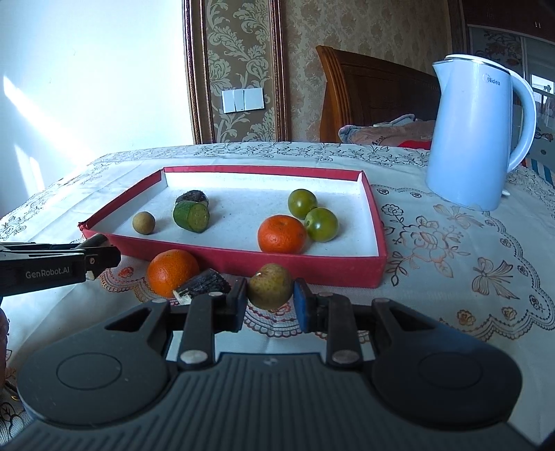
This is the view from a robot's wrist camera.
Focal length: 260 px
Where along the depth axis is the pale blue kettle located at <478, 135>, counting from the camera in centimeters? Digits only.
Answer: 26.9
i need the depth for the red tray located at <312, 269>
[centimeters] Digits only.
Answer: 19.7
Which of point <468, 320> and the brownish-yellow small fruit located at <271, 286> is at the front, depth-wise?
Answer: brownish-yellow small fruit located at <271, 286>
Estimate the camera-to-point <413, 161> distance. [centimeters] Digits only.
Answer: 48.9
